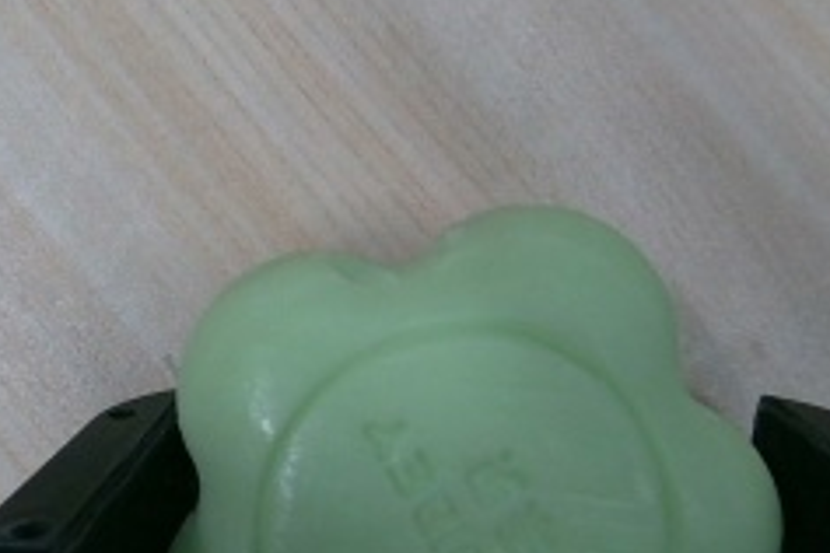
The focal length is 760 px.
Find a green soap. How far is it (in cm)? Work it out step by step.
Pixel: (474, 544)
Edges: (201, 502), (775, 502)
Size in pixels = 775 − 201 = 574 px
Real size ≈ 5.0 cm
Distance = focal length × real size ÷ size in pixels = 760 × 5.0 ÷ 574 = 6.6 cm
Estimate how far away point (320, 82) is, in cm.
10.4
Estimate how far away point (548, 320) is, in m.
0.06
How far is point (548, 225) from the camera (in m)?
0.07
